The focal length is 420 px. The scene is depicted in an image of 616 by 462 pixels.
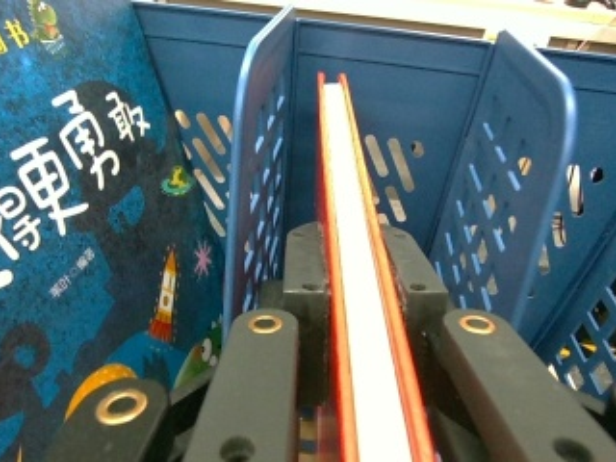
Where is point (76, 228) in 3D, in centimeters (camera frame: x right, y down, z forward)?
(-7.8, -0.1, 14.0)

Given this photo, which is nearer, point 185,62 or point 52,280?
point 52,280

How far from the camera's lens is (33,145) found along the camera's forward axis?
4.91 inches

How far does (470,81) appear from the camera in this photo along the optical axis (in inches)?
6.84

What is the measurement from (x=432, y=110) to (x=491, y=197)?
54 mm

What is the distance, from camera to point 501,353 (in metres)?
0.064

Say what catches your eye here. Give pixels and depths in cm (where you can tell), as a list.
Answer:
- blue picture book (20, 214): 11.9 cm
- thin red book (360, 289)

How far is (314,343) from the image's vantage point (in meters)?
0.080

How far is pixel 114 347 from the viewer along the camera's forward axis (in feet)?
0.511

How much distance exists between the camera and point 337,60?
176mm

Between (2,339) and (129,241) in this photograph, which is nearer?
(2,339)

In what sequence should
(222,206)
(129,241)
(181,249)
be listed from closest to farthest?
(129,241), (181,249), (222,206)

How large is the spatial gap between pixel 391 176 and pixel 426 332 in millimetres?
135

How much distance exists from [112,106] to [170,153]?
0.041 metres

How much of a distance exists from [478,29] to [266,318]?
4.257 ft

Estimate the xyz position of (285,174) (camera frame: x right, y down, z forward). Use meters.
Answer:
(-0.011, -0.028, 0.206)

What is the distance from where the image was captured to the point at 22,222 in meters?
0.120

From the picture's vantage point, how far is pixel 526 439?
48mm
